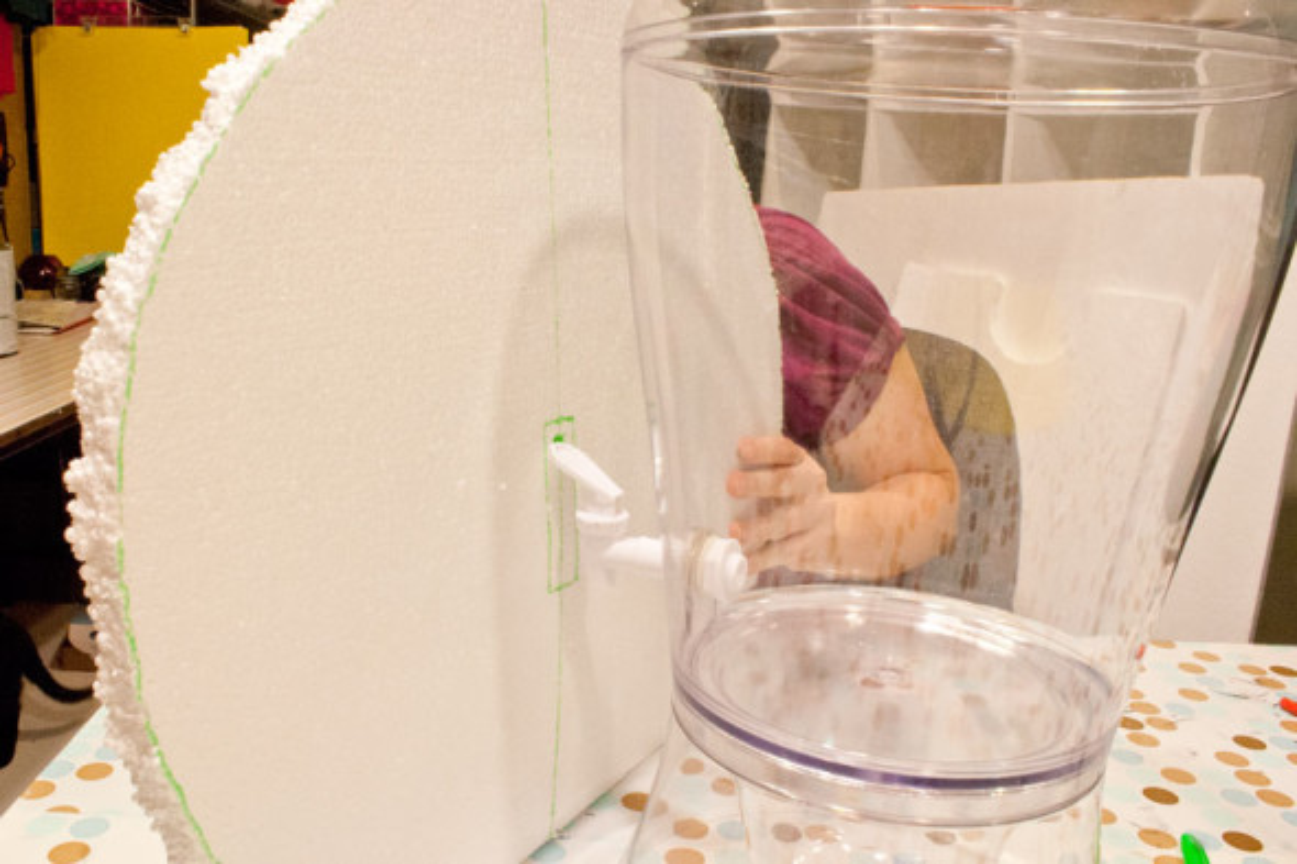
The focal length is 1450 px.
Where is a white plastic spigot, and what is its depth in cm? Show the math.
Location: (638, 550)
Endpoints: (550, 460), (739, 592)
Size in the image = sqrt((739 - 550)^2 + (592 - 460)^2) = 231 px
Physical size: about 11.1 cm
Distance = focal length * physical size / size in the image = 1450 * 11.1 / 231 = 69.7 cm
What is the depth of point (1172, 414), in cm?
62.2
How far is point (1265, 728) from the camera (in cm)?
93.8
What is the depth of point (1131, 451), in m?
0.63
